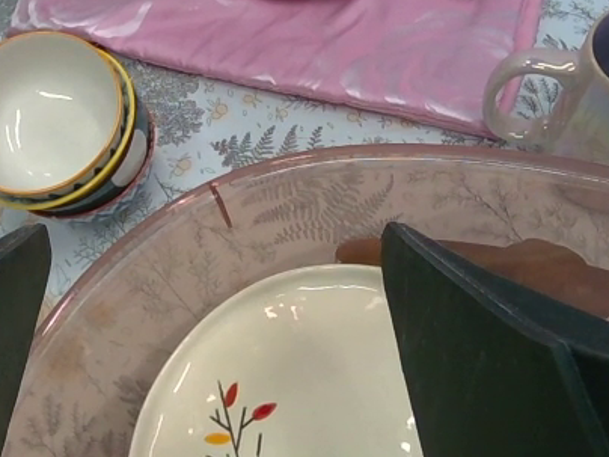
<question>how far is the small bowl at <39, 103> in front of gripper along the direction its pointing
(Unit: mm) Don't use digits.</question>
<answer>Two hundred four millimetres</answer>
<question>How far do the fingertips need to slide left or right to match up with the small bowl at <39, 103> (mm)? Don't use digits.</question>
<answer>Left one hundred twenty millimetres</answer>
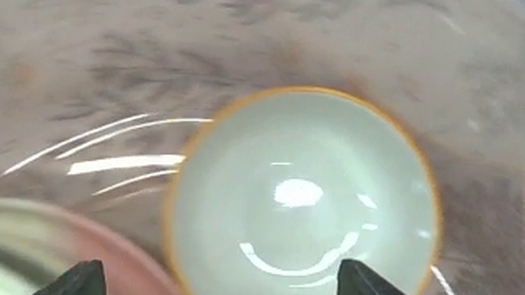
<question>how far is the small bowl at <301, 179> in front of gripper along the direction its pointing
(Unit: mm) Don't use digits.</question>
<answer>One hundred ten millimetres</answer>
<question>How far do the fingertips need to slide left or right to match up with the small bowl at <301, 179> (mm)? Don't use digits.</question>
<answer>Right thirty-five millimetres</answer>
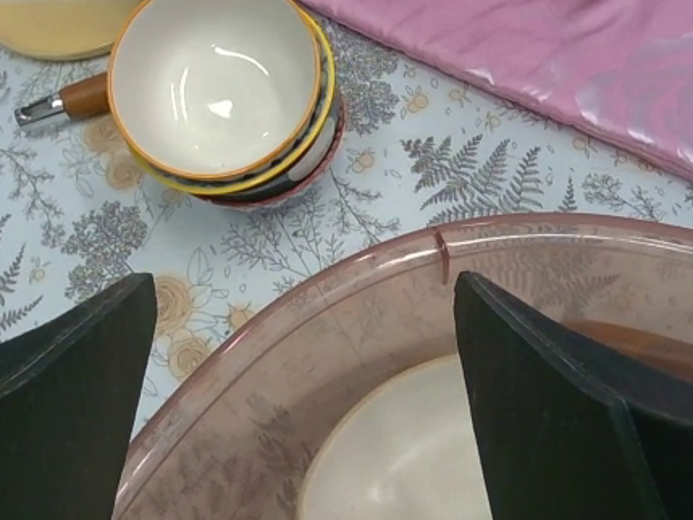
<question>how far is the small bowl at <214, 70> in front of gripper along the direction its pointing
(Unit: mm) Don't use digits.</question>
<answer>Two hundred six millimetres</answer>
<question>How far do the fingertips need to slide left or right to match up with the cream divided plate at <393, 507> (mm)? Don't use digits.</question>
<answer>Right forty-two millimetres</answer>
